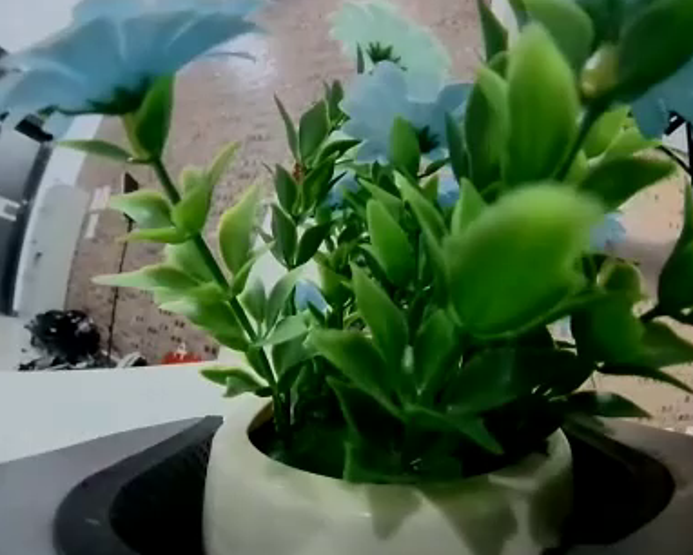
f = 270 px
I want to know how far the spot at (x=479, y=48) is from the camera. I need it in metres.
Around 1.730 metres.

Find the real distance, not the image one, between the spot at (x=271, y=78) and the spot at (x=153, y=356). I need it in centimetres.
I'd say 268.7 centimetres.

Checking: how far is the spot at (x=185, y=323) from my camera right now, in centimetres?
Maybe 201.9 centimetres.

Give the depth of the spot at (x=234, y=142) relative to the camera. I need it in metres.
It's 2.207 metres away.

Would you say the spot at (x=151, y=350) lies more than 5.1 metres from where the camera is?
no

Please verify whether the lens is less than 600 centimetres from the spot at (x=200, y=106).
yes

